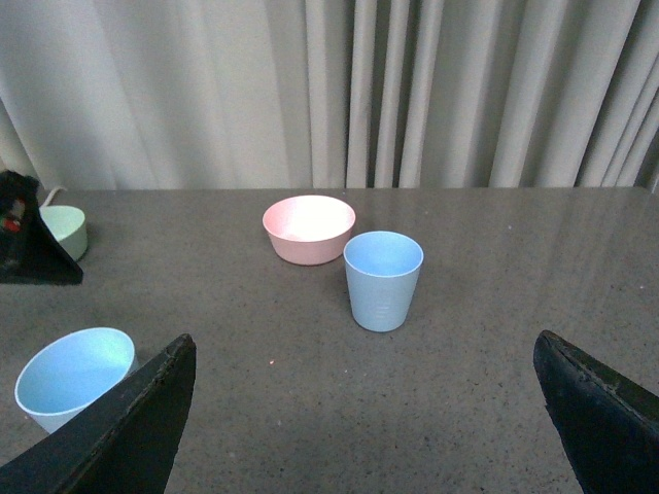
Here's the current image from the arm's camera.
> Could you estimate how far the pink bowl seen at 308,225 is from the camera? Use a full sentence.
The pink bowl seen at 308,225 has a depth from the camera of 58.9 cm.
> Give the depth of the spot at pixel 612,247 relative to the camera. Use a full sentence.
From the viewpoint of this photo, the spot at pixel 612,247 is 55.0 cm away.
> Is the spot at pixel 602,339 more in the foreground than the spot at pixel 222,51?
Yes
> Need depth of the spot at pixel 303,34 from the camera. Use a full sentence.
The spot at pixel 303,34 has a depth from the camera of 57.2 cm.
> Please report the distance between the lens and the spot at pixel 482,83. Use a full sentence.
The distance from the camera to the spot at pixel 482,83 is 60.6 cm.
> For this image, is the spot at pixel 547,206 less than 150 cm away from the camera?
Yes
